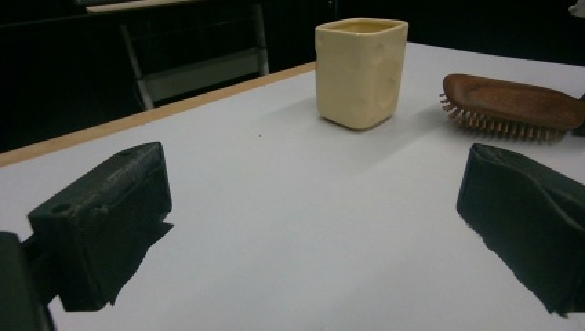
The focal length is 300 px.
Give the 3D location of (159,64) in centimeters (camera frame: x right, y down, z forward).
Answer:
(-77.4, -59.1, 173.2)

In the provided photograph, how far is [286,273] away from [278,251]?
0.02 metres

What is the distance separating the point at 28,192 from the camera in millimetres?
291

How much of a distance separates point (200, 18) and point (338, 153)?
1.76 metres

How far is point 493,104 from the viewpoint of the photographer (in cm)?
30.8

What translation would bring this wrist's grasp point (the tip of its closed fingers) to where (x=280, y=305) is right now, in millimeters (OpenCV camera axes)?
(-17, 83, 70)

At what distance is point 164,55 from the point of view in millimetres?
1749

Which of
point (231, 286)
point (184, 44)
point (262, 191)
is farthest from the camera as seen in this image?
point (184, 44)

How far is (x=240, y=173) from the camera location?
11.88 inches

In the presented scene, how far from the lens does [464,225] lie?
0.743 feet

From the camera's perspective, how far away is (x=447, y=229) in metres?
0.22

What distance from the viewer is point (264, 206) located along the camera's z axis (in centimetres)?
25.8

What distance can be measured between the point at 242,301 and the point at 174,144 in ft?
0.77

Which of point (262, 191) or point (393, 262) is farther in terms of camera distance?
point (262, 191)

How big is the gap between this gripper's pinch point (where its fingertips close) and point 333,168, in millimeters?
188

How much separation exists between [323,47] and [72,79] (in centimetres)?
154.3

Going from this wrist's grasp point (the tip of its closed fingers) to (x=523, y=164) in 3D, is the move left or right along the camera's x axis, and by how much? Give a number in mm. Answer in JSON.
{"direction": "right", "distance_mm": 49}

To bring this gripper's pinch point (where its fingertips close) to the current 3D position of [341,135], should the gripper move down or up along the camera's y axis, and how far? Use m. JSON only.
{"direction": "up", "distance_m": 0.037}

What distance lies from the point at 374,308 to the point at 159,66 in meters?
1.87

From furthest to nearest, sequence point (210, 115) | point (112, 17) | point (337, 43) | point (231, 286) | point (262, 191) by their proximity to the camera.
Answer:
point (112, 17) > point (210, 115) > point (337, 43) > point (262, 191) > point (231, 286)

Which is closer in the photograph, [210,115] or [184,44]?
[210,115]

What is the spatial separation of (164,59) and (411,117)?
1.74 metres

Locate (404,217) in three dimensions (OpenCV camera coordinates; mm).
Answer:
(89, 41, 237)

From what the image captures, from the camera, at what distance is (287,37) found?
2347 mm

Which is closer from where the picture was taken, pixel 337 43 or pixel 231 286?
pixel 231 286

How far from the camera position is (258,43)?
1.84 meters

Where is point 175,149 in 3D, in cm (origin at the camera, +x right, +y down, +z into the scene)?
(-13.6, -1.9, 34.8)
